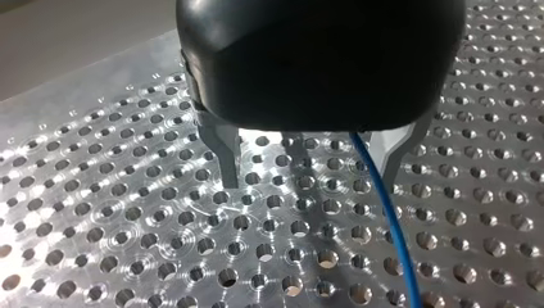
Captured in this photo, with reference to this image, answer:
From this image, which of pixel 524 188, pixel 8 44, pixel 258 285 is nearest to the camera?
pixel 258 285

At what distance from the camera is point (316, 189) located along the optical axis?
199mm

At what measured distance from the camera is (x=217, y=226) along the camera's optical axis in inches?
7.46

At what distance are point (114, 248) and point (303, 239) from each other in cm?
9.0

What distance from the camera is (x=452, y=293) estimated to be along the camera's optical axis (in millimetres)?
158

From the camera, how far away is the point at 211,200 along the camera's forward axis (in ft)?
0.656

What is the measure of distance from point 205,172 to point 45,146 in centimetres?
10.6

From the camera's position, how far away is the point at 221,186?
0.676ft

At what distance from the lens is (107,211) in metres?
0.202

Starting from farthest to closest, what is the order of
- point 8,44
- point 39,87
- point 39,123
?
point 8,44 → point 39,87 → point 39,123

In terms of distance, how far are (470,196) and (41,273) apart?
204 millimetres

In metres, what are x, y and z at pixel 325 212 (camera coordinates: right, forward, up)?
(0.024, 0.189, -0.022)

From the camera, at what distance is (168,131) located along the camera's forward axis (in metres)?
0.238

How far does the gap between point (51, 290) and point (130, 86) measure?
0.147 meters

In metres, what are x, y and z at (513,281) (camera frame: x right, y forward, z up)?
(0.097, 0.159, -0.047)

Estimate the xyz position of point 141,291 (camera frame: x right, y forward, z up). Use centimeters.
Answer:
(-5.9, 17.1, -5.5)

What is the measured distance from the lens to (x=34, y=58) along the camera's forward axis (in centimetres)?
30.8

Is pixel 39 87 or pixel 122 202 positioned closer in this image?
pixel 122 202

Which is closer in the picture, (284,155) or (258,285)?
(258,285)

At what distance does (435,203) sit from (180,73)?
18.9cm

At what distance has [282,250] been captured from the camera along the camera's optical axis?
0.177m

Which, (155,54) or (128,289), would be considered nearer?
(128,289)

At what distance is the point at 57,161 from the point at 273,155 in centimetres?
12.8
